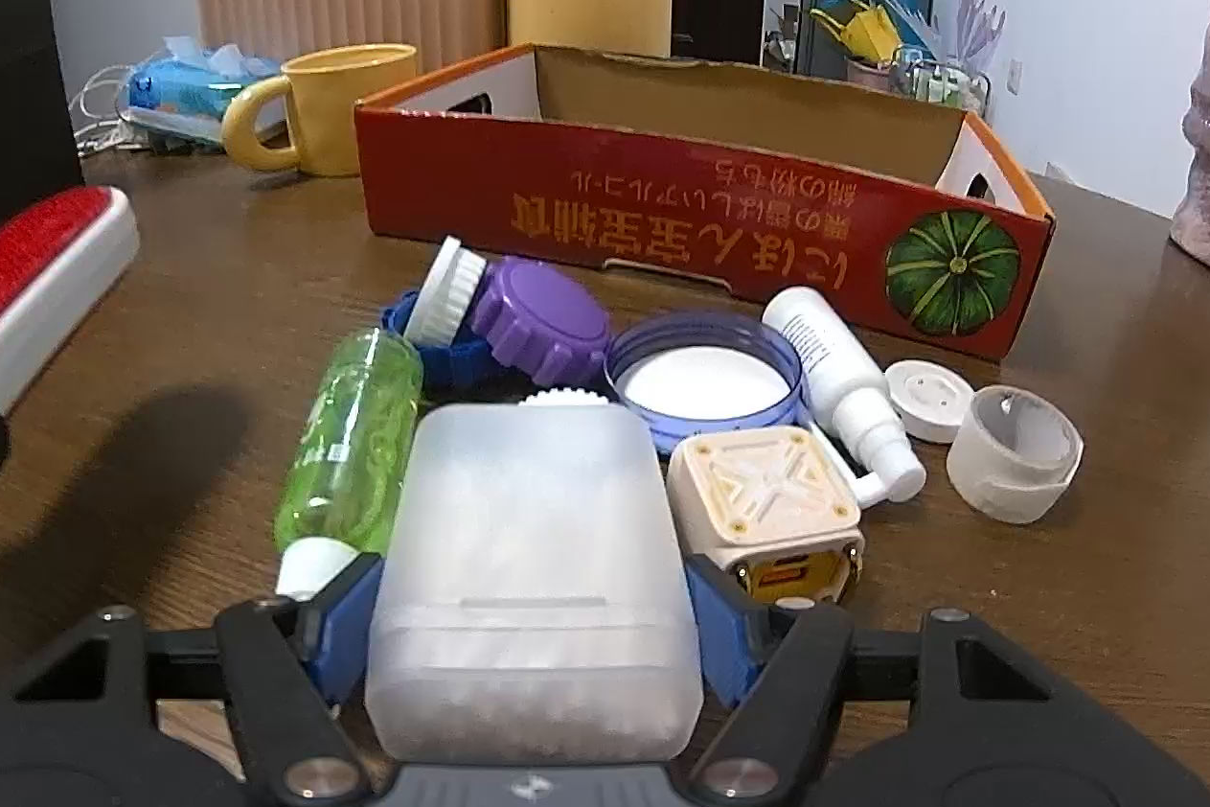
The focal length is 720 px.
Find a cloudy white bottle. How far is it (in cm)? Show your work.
Location: (533, 553)
Opposite edges: (381, 578), (687, 578)
Size in the image = 687 - 381 = 306 px
True size ≈ 5.4 cm
Distance = focal length × true size / size in the image = 720 × 5.4 / 306 = 12.7 cm
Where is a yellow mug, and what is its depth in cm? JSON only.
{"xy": [331, 107], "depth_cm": 42.2}
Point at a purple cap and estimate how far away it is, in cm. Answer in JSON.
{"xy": [542, 309], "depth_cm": 23.7}
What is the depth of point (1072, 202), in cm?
47.7
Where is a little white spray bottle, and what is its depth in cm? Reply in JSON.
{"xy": [839, 380], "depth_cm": 21.7}
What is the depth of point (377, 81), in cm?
42.1
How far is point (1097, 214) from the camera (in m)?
0.462
